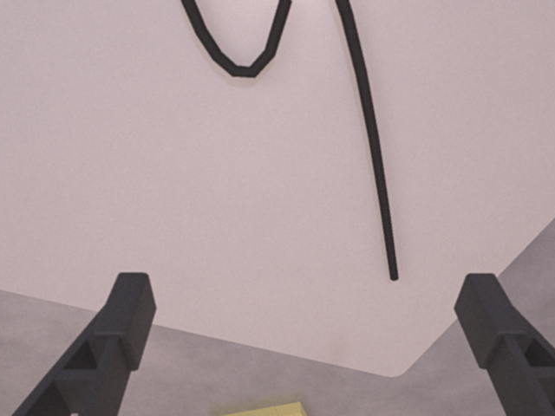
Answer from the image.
Could you estimate how far the spot at pixel (424, 153) is from the camera in cm?
21.1 cm

Tell me the distance between the camera and the spot at pixel (136, 269). In cm, please.
25.8 cm

Depth reading at the spot at pixel (440, 290) in cm?
27.1 cm

Is it the spot at pixel (373, 16) or the spot at pixel (51, 321) that's closer to the camera?
the spot at pixel (373, 16)

I'd like to know the distance between the spot at pixel (424, 153) and the spot at pixel (136, 269). In cm, please.
18.0 cm

